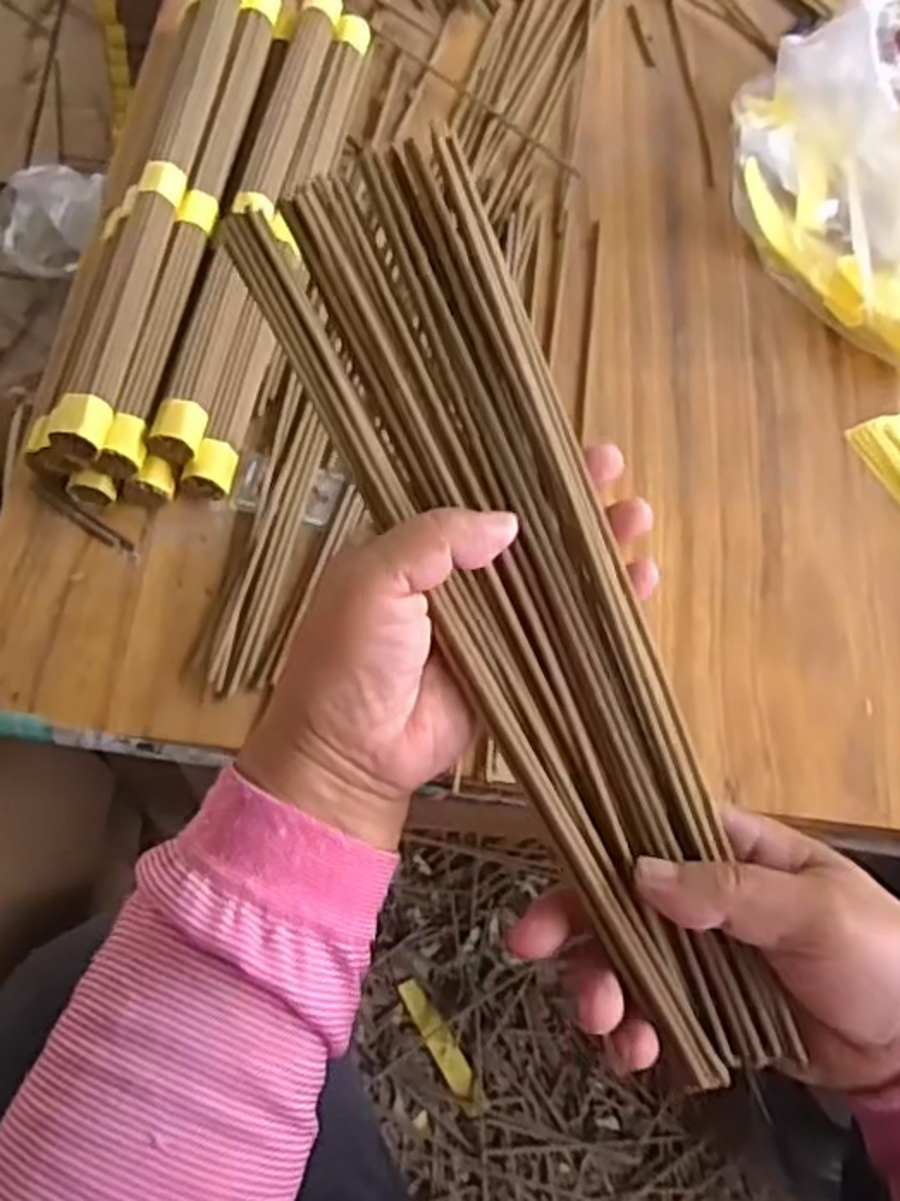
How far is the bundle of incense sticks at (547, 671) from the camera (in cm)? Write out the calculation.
Edge pixels: (332, 175), (775, 1067)
Actual size ≈ 32.4 cm
Size in pixels = √((775 - 332)² + (1067 - 175)²) = 996 px
Focal length ≈ 1000 px
Distance = focal length · actual size / size in pixels = 1000 · 32.4 / 996 = 32.5 cm
